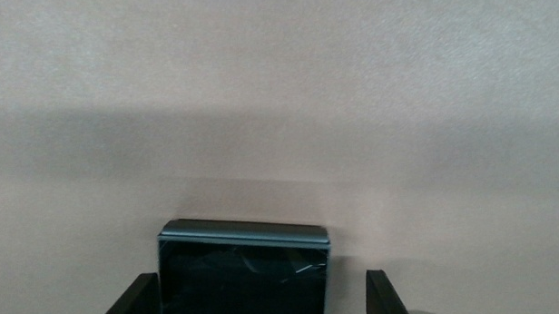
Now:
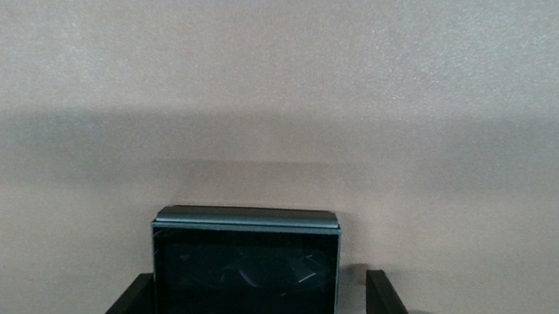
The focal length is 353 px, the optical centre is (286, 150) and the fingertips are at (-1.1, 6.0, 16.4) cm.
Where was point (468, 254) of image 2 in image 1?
[462, 253]
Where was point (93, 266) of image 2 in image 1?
[97, 262]
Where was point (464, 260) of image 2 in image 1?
[458, 258]
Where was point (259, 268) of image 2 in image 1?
[257, 273]
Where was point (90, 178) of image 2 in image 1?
[96, 176]
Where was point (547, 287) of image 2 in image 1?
[540, 285]
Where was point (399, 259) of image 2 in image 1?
[395, 257]
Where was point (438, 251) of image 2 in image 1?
[433, 250]
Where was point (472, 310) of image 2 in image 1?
[468, 308]
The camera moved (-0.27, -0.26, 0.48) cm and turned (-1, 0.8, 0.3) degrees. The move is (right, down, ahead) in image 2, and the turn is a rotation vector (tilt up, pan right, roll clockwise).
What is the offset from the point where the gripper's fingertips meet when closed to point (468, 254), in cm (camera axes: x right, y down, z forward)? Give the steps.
Same point in image 1: (462, 253)
Lens distortion: small
With the camera's turn undone = (462, 253) rotated by (1, -0.8, -0.3) degrees = (456, 245)
Shift in x = 456 - 468 = -12 px
Pixels from centre = 456 - 286 = 170 px
Depth = (focal length · move right - pixels from centre · move ahead) / shift = (353 · (-0.27) - 170 · 0.48) / (-12) = (-95.31 - 81.6) / (-12) = -176.91 / (-12) = 14.7 cm
Right of the camera = (x - centre x) · depth / focal length = (468 - 286) · 14.7 / 353 = 7.6 cm
Down from the camera = (y - centre y) · depth / focal length = (254 - 150) · 14.7 / 353 = 4.3 cm
Offset = (right, down, depth) - fingertips = (7.6, 4.3, 14.7) - (-1.1, 6.0, 16.4) = (8.7, -1.7, -1.7) cm
Would closing now pinch that exact spot? no
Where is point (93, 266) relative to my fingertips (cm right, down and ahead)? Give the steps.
Same point in image 1: (97, 262)
Lens distortion: small
With the camera's turn undone = (97, 262) rotated by (1, -0.8, -0.3) degrees = (92, 257)
Shift in y = 257 - 266 = -9 px, too small to triangulate
Depth ≈ 15.1 cm
Right of the camera = (x - centre x) · depth / focal length = (93 - 286) · 15.1 / 353 = -8.3 cm
Down from the camera = (y - centre y) · depth / focal length = (266 - 150) · 15.1 / 353 = 5.0 cm
Offset = (right, down, depth) - fingertips = (-8.3, 5.0, 15.1) - (-1.1, 6.0, 16.4) = (-7.2, -1.0, -1.3) cm
Would closing now pinch that exact spot? no
